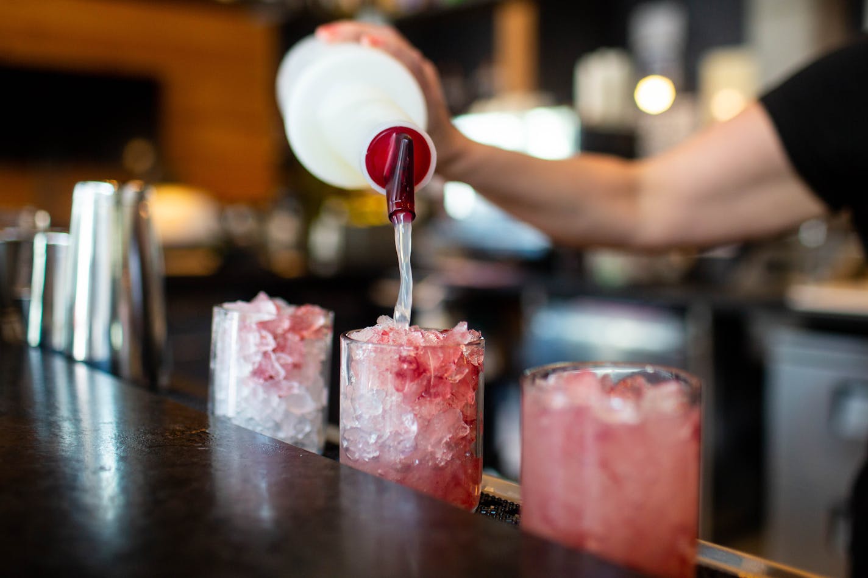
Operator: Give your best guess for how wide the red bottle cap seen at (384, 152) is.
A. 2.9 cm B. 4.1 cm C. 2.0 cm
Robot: B.
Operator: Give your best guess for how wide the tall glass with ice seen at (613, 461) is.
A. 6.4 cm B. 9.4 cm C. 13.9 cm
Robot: B.
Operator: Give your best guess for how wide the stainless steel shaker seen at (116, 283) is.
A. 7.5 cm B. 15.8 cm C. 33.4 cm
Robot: A.
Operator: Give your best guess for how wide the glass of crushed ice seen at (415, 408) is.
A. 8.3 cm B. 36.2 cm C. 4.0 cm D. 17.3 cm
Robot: A.
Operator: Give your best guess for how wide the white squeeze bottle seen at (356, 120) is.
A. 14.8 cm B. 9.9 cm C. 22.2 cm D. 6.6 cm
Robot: B.
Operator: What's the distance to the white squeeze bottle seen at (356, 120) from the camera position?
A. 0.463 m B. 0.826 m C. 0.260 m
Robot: B.
